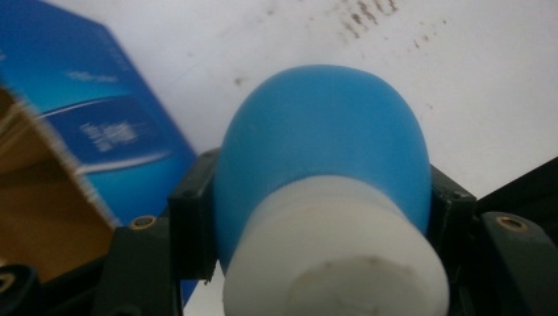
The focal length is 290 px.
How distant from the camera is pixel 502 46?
28.1 cm

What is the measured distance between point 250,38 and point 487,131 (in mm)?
267

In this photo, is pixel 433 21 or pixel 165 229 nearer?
pixel 165 229

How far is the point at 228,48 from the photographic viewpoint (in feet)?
0.974

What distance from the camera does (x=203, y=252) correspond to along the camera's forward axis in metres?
0.078

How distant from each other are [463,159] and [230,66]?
27.0cm

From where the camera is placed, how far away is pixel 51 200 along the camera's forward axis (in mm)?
242

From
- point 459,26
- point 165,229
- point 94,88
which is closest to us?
point 165,229

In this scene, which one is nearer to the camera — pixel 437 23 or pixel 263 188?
pixel 263 188

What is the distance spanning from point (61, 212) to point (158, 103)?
0.136m

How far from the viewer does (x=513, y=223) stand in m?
0.072

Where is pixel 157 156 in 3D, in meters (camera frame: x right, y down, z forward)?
(-0.106, -0.002, 0.249)

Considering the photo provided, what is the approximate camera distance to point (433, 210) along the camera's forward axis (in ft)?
0.270

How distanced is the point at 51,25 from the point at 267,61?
0.181m

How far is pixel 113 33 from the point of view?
0.300 metres

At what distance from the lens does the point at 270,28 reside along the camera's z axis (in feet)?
0.952

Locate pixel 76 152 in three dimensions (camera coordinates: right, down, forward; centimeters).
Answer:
(-12.2, -0.4, 17.1)
